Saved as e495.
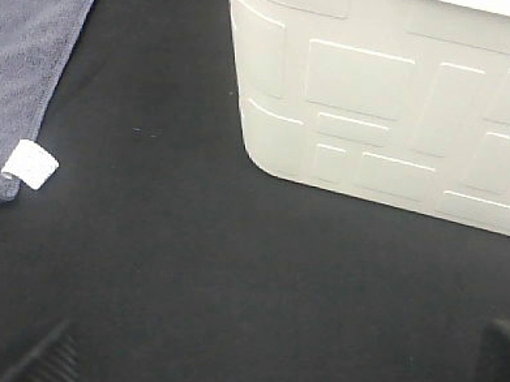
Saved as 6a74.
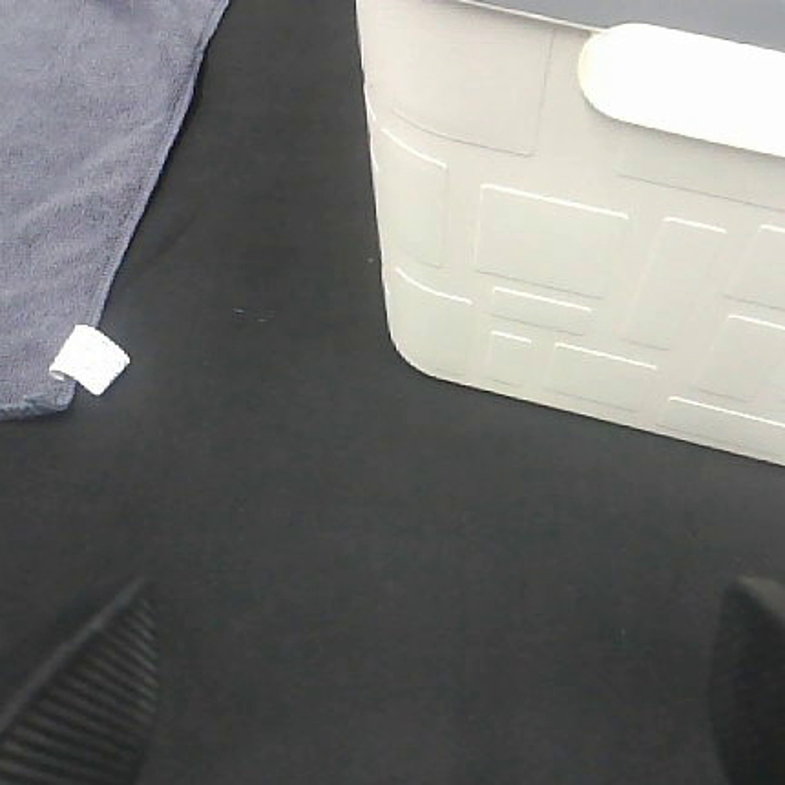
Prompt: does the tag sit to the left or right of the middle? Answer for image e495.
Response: left

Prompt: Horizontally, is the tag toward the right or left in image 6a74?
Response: left

